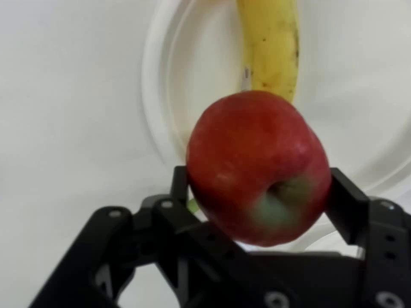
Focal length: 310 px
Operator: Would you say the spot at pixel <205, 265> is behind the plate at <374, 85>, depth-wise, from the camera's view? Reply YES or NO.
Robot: NO
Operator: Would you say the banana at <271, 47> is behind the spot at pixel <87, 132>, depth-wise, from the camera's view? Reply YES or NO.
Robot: NO
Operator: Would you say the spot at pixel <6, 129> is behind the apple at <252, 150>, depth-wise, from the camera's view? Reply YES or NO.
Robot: YES
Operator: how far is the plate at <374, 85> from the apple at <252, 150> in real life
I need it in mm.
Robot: 147
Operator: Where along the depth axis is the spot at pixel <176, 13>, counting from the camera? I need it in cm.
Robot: 19.3
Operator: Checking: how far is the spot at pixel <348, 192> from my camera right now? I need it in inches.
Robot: 5.4
